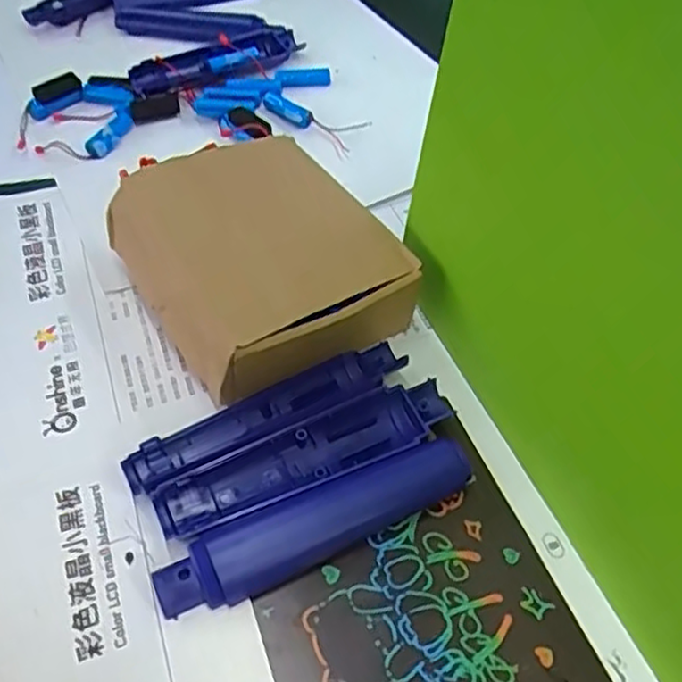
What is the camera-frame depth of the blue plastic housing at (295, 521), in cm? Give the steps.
Opposite edges: (158, 596), (467, 459)
Physical span parallel to the image plane: about 17.4 cm
Span in pixels = sqrt((467 - 158)^2 + (596 - 459)^2) = 338 px
Focal length: about 710 px
Distance from the camera = focal length * physical span / span in pixels = 710 * 17.4 / 338 = 36.6 cm
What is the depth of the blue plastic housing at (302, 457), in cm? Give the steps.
Opposite edges: (159, 523), (442, 398)
Physical span parallel to the image plane: about 16.8 cm
Span in pixels = sqrt((442 - 159)^2 + (523 - 398)^2) = 309 px
Distance from the camera = focal length * physical span / span in pixels = 710 * 16.8 / 309 = 38.6 cm
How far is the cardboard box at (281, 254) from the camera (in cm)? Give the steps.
Opposite edges: (143, 302), (366, 208)
Physical span parallel to the image plane: about 15.1 cm
Span in pixels = sqrt((366 - 143)^2 + (302 - 208)^2) = 242 px
Distance from the camera = focal length * physical span / span in pixels = 710 * 15.1 / 242 = 44.3 cm
